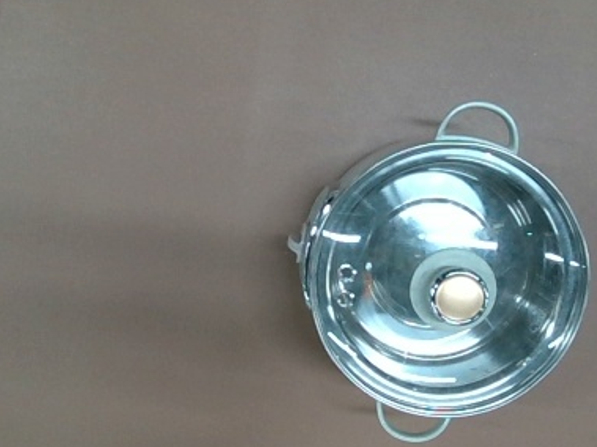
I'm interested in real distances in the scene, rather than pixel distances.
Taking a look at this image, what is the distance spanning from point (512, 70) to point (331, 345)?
0.339 meters

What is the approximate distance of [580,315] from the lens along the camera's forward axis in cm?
51.1

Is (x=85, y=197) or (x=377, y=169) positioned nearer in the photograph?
(x=377, y=169)

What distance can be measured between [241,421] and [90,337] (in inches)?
7.41

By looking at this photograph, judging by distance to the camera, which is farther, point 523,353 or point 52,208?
point 52,208

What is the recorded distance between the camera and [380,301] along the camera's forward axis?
599mm

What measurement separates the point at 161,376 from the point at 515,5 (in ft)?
1.778

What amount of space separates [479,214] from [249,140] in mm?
247

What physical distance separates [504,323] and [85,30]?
508mm

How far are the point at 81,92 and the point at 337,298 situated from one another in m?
0.346

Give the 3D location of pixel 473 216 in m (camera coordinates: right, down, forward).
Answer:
(0.174, -0.007, 0.595)

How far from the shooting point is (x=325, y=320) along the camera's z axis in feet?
1.722

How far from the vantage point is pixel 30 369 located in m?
0.685

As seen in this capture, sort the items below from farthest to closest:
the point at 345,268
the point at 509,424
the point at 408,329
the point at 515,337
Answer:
the point at 509,424, the point at 408,329, the point at 515,337, the point at 345,268

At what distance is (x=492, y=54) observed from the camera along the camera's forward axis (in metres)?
0.618

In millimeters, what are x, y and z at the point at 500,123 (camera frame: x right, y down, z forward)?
(210, -104, 624)

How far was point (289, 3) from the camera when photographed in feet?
2.060

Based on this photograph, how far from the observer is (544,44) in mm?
613

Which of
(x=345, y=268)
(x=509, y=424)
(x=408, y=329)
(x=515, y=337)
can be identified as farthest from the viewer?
(x=509, y=424)

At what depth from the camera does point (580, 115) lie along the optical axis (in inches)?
24.28

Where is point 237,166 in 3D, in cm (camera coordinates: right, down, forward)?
(-6.2, -5.9, 64.8)

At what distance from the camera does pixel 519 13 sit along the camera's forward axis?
0.612 m
